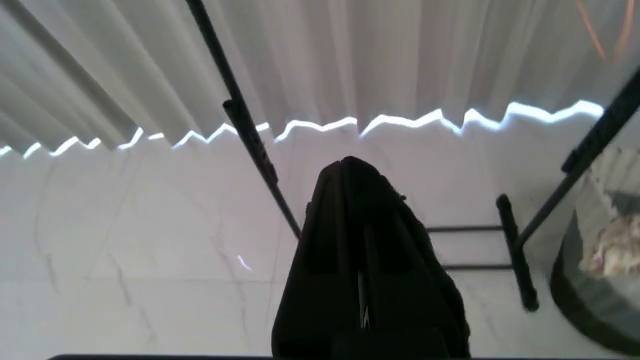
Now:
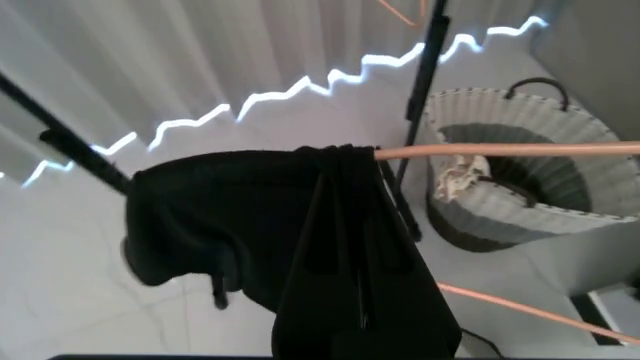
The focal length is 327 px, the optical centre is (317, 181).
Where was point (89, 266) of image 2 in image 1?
[201, 230]
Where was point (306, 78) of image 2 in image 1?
[438, 112]
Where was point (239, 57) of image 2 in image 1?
[382, 76]
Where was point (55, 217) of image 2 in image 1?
[187, 180]
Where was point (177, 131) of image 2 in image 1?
[303, 131]
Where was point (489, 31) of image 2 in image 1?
out of view
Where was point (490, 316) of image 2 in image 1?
out of view
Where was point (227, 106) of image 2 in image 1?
[354, 120]
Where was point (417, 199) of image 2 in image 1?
[540, 263]
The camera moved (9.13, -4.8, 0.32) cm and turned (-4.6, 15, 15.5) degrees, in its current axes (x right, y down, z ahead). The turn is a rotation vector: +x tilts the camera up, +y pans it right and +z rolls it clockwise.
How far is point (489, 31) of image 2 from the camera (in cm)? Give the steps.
Same point in image 1: out of view, so can't triangulate
Estimated depth ≈ 151.3 cm
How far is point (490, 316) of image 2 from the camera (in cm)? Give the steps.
Same point in image 1: out of view, so can't triangulate
Estimated depth ≈ 104.4 cm
